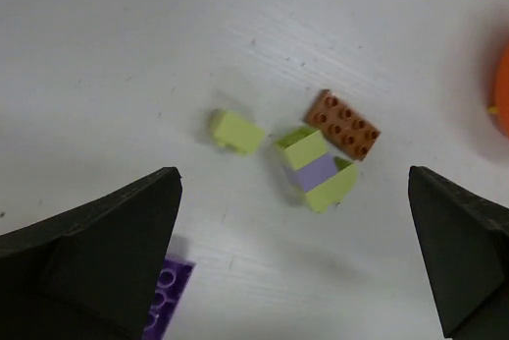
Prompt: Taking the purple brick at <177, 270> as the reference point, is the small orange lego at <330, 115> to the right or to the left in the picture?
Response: right

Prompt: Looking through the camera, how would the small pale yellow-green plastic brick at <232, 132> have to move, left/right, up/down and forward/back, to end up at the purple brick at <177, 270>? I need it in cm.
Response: left by 4.1 centimeters / down by 9.8 centimeters / forward by 0.7 centimeters

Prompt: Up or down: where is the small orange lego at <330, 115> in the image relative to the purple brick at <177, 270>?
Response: up

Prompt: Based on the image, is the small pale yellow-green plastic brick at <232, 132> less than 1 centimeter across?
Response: no

